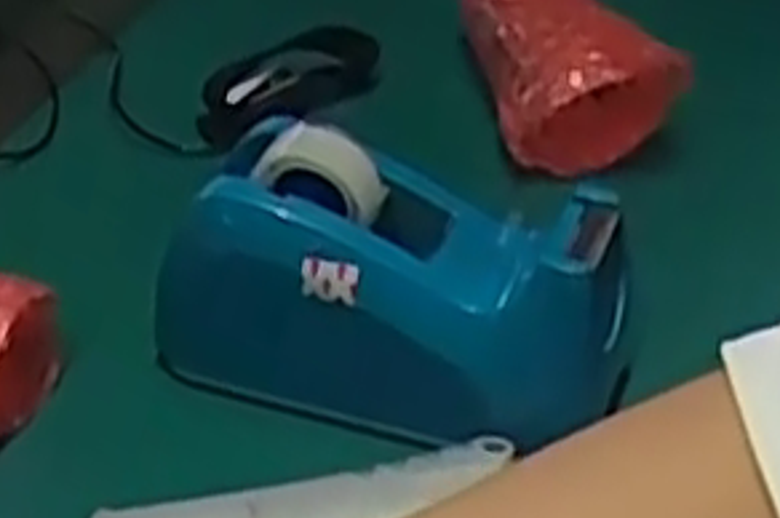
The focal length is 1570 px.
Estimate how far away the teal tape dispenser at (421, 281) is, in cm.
47.7
